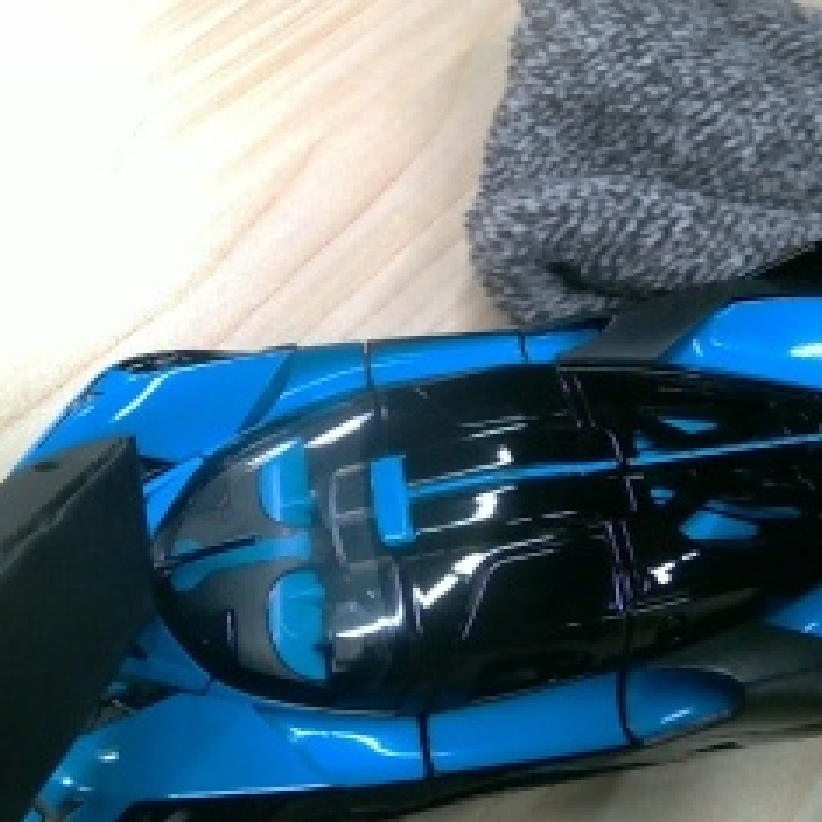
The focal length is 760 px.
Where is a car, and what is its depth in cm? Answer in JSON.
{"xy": [494, 529], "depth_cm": 9.0}
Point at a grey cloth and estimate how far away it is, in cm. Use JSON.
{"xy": [690, 148], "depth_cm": 12.3}
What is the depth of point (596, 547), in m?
0.090
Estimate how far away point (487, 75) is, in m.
0.187
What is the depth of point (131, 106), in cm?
17.6
